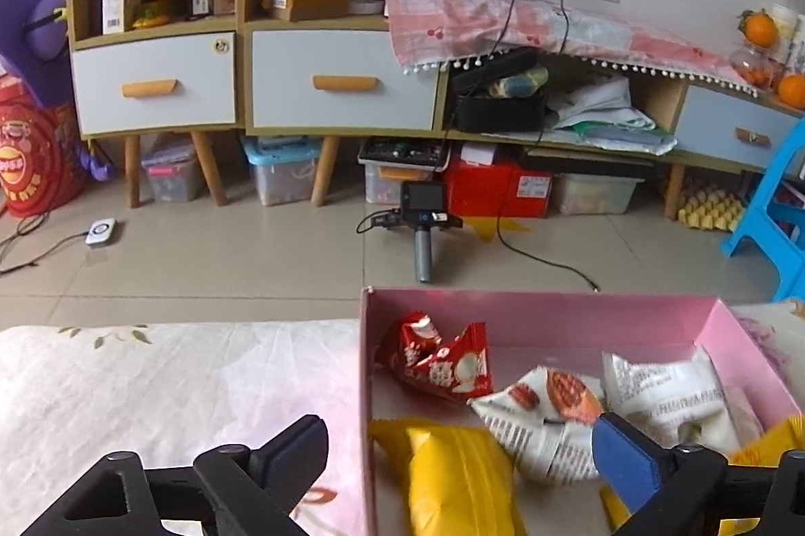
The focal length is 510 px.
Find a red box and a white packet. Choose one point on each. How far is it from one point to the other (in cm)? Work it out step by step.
Red box: pixel (501, 188), depth: about 106.5 cm
White packet: pixel (675, 400), depth: about 24.5 cm
Gap across the image: about 28.9 cm
Depth gap = 106.5 - 24.5 = 82.0 cm
Total distance = sqrt(gap across the image^2 + depth gap^2) = sqrt(28.9^2 + 82.0^2) = 86.9 cm
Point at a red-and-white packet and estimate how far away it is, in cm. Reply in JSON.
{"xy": [452, 370], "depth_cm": 26.3}
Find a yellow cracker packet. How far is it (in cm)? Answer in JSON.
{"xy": [455, 475], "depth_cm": 19.2}
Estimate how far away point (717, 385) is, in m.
0.243
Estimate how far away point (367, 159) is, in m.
0.984
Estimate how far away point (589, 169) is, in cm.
108.6
